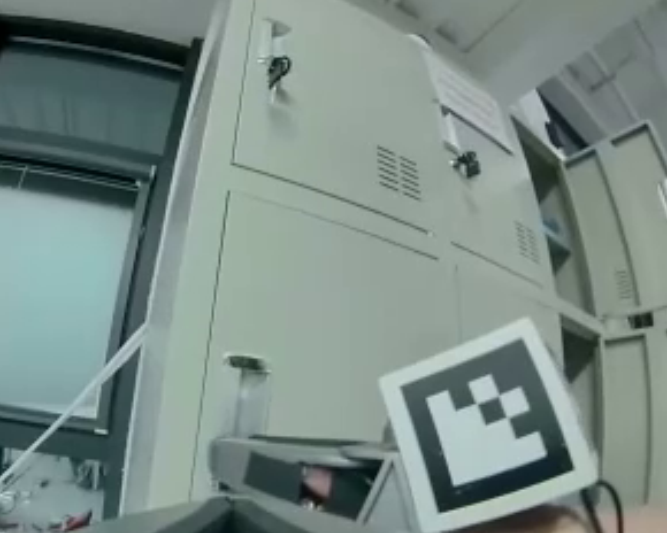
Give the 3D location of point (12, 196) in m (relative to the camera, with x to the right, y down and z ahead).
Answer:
(-0.961, -0.271, 0.795)

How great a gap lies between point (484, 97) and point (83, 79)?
1420 millimetres

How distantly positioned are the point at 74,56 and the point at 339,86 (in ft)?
4.734

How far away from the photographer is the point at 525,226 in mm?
615

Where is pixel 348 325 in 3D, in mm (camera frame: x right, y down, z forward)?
(15, 54, 331)

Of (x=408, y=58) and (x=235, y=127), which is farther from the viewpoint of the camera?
(x=408, y=58)

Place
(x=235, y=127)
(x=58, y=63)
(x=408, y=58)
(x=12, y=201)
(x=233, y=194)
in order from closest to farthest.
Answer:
1. (x=233, y=194)
2. (x=235, y=127)
3. (x=408, y=58)
4. (x=12, y=201)
5. (x=58, y=63)

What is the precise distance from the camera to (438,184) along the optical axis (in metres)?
0.496

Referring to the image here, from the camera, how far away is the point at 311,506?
0.148m

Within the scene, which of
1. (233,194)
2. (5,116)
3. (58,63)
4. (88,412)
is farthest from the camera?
(58,63)

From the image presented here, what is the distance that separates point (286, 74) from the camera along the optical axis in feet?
1.268

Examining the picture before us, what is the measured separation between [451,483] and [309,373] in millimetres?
187

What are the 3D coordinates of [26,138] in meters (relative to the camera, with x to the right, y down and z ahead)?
(-0.901, -0.451, 0.801)

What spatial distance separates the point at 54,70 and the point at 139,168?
29.50 inches

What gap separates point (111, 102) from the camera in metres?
1.169

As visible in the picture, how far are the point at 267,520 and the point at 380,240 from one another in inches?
13.15

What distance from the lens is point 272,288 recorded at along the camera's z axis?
299mm

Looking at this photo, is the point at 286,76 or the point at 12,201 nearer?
the point at 286,76

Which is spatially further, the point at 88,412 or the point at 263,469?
the point at 88,412

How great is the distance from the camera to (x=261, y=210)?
0.322m

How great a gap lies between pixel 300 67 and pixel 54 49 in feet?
4.860

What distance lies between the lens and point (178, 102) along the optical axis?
1258 mm

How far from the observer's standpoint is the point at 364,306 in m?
0.348
